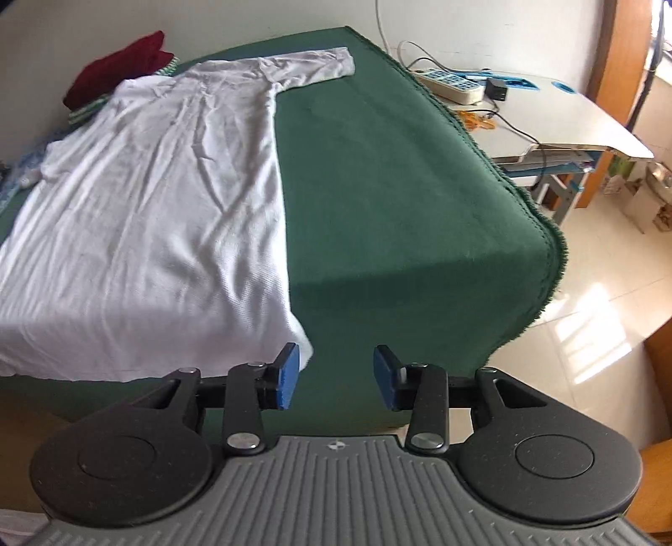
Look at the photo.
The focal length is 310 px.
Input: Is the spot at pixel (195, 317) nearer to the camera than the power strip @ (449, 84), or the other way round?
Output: The spot at pixel (195, 317) is closer.
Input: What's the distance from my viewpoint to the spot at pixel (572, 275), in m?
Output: The spot at pixel (572, 275) sits about 1.054 metres away.
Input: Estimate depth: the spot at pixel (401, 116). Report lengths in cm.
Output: The camera is 30.6 centimetres from the spot at pixel (401, 116).
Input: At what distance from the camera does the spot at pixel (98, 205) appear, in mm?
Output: It's 245 millimetres away.
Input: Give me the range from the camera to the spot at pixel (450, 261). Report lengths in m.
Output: Maybe 0.194 metres.
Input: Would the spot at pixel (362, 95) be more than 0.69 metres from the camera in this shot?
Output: No
